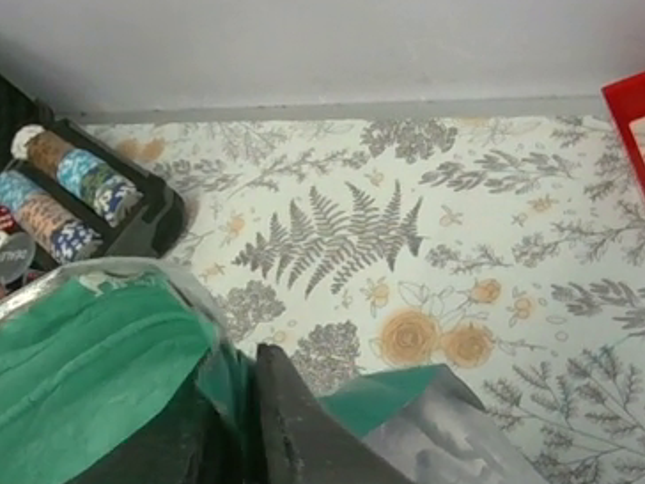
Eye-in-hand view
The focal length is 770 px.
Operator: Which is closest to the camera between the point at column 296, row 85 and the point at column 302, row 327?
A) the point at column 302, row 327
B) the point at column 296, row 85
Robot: A
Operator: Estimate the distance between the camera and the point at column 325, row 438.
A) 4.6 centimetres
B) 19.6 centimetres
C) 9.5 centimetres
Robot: C
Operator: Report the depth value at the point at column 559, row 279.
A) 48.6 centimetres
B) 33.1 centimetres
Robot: A
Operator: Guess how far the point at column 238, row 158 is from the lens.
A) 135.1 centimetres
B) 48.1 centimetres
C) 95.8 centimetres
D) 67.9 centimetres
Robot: D
